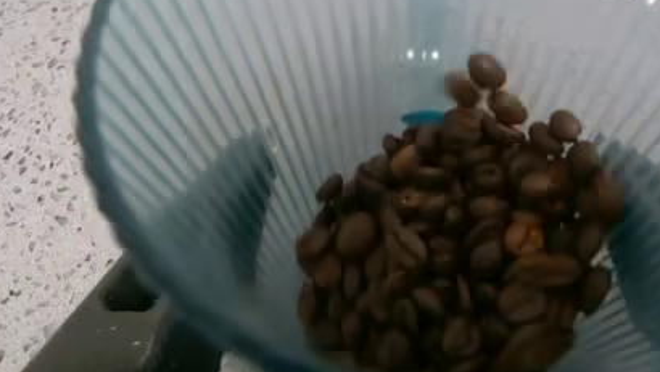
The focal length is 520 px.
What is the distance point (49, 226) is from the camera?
17.3 centimetres

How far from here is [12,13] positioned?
0.225m

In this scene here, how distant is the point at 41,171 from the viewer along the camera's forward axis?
7.23 inches

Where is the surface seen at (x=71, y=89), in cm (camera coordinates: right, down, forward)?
(-9.4, -3.6, 20.1)

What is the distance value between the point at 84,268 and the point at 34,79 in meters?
0.085

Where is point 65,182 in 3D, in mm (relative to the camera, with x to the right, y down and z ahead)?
(-86, -1, 180)

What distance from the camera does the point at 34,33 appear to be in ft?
0.714

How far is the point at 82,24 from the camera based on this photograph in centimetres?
21.9

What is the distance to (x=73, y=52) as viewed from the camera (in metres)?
0.211

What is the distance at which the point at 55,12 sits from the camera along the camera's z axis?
0.223 metres

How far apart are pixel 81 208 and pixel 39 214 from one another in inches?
0.52

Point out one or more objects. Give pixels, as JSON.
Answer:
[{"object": "cup", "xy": [482, 144]}]

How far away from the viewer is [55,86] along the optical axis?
0.202 m
